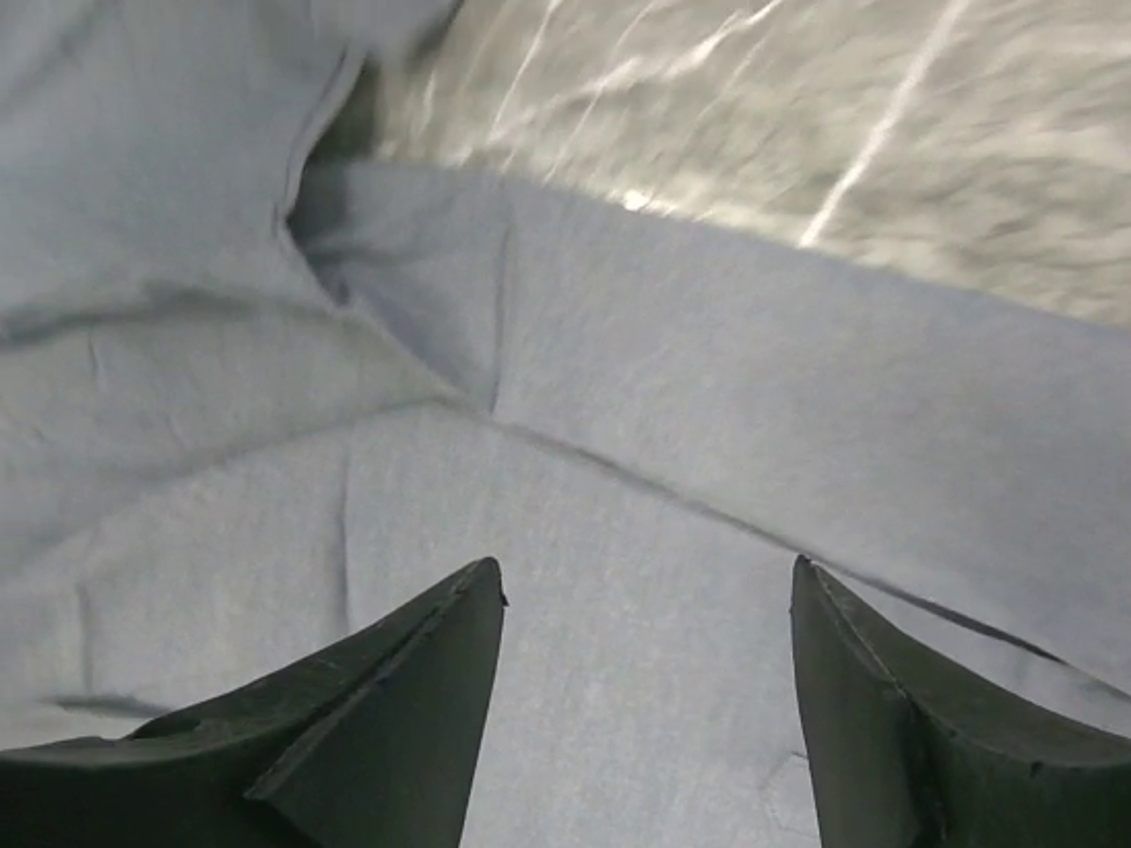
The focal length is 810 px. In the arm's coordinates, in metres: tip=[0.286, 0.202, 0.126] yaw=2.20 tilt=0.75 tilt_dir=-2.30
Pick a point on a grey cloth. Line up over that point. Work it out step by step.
Grey cloth: at (267, 426)
Where the gripper would land: (728, 488)
Error right in the picture ~ -0.164 m
Error up in the picture ~ 0.019 m
Picture right, in the arm's axes = (cos(yaw), sin(yaw)) = (cos(2.20), sin(2.20)) = (-0.589, 0.808)
Picture up, in the arm's axes = (-sin(yaw), cos(yaw)) = (-0.808, -0.589)
Move = error right * picture right + error up * picture up = -0.164 * (-0.589, 0.808) + 0.019 * (-0.808, -0.589) = (0.081, -0.144) m
Target = tip + move = (0.286, 0.202) + (0.081, -0.144) = (0.367, 0.058) m
Length of the move = sqrt(0.081**2 + (-0.144)**2) = 0.165 m
Lined up before moving (within 0.02 m)? 0.165 >= 0.02, so no
